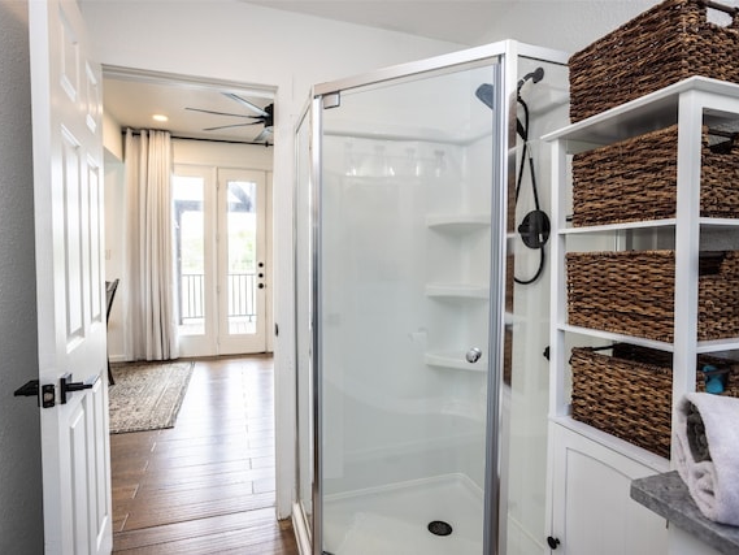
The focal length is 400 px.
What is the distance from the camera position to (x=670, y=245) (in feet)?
3.98

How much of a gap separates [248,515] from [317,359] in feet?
3.33

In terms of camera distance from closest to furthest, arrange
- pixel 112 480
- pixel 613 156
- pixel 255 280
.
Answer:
pixel 613 156, pixel 112 480, pixel 255 280

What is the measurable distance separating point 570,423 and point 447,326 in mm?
822

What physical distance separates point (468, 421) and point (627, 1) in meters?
1.76

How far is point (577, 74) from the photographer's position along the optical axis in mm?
1205

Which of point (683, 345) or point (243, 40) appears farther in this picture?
point (243, 40)

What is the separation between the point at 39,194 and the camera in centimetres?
96

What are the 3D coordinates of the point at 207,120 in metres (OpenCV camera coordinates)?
(-1.73, -1.67, 4.20)

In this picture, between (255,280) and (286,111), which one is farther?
(255,280)

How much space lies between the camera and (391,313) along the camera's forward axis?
2.00 m

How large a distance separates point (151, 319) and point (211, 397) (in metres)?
1.55

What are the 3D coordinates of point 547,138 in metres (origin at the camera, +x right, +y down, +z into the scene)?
(0.53, -0.41, 1.21)

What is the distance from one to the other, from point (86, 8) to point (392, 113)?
1406 millimetres

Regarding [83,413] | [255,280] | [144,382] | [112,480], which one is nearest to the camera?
[83,413]

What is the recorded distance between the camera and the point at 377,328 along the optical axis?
6.53ft

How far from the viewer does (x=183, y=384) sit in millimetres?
3916

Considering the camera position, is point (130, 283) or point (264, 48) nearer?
point (264, 48)

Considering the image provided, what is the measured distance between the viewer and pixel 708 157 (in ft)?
3.01

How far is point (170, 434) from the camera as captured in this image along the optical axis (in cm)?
285

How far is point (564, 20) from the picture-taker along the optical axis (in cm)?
170

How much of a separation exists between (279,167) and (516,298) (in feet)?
4.19

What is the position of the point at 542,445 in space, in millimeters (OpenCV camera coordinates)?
(695, 676, 1642)
